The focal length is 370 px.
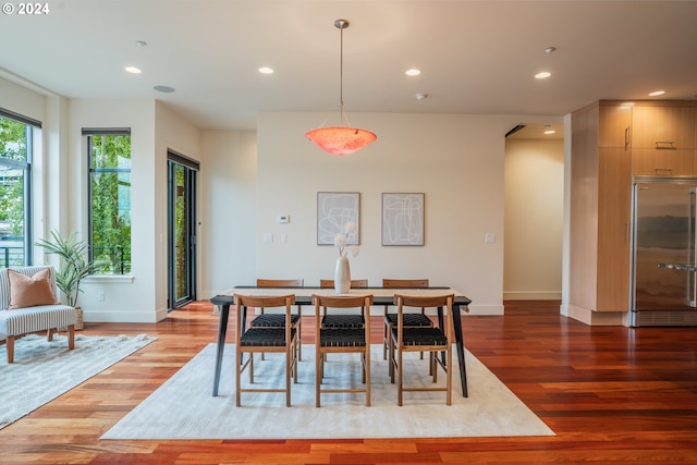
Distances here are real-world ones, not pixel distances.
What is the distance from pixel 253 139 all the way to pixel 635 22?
5.20 meters

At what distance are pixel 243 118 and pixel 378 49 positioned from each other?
9.66 feet

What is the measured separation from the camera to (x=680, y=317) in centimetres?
474

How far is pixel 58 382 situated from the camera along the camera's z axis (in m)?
2.94

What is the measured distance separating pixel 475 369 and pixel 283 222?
10.4ft

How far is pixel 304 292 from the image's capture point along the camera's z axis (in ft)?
10.1

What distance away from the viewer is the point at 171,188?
5.75 m

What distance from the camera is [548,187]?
654cm

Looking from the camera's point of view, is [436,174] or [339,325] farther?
[436,174]

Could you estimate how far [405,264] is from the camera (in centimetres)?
531

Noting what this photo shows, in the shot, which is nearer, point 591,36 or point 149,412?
point 149,412

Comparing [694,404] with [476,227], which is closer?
[694,404]

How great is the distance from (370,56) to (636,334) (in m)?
4.44

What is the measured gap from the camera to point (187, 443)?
6.91 feet

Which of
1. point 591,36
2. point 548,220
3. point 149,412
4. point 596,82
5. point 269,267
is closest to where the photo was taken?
point 149,412

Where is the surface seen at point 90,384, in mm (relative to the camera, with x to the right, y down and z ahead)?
(-2037, 1206, 2908)

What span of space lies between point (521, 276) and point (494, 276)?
157 cm

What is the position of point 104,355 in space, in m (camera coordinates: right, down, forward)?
(-2.37, 1.20, 3.57)

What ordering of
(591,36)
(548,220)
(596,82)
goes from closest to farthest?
(591,36) → (596,82) → (548,220)

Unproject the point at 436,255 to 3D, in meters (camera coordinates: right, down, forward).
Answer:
(1.27, 0.33, 5.32)

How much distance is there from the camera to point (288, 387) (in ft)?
8.34

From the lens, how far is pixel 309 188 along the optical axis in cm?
525

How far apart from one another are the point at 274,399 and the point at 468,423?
4.42 ft
